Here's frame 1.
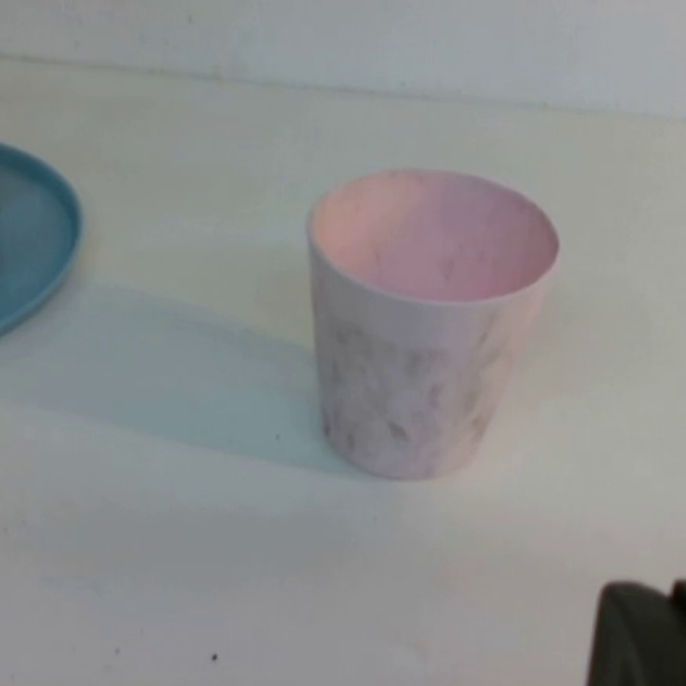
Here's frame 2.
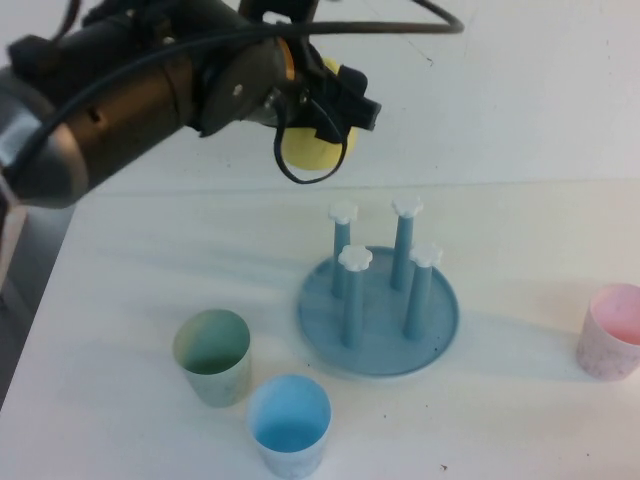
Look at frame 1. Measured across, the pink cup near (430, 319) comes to 7.0 cm.
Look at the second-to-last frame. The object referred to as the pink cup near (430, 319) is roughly 10.7 cm long.
